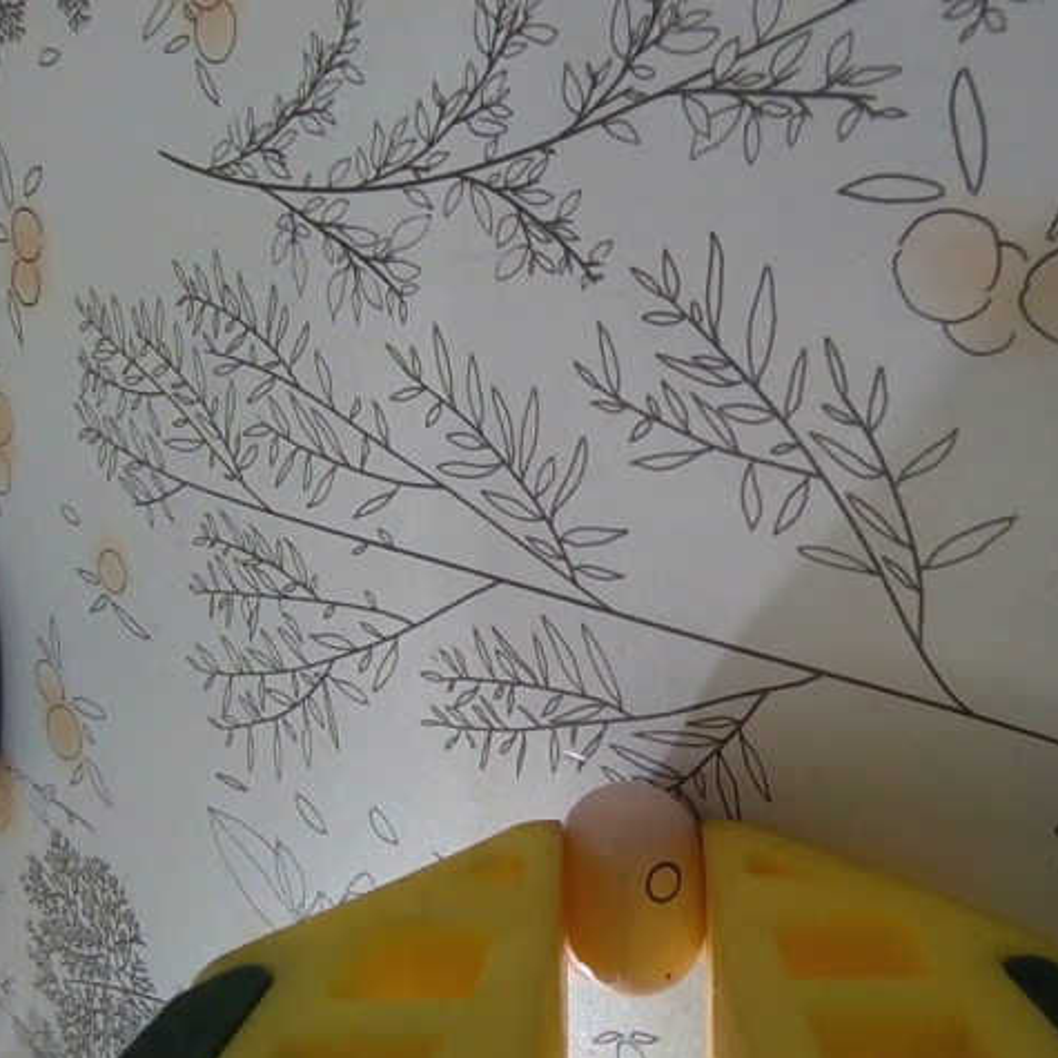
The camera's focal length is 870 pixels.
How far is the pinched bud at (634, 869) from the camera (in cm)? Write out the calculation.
Actual size ≈ 2.1 cm
Edges: (634, 782), (634, 994)
Size in the image = 994 - 782 = 212 px
Depth = focal length * actual size / size in the image = 870 * 2.1 / 212 = 8.6 cm
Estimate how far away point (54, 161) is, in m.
0.14
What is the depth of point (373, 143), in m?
0.10
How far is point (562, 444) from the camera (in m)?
0.10
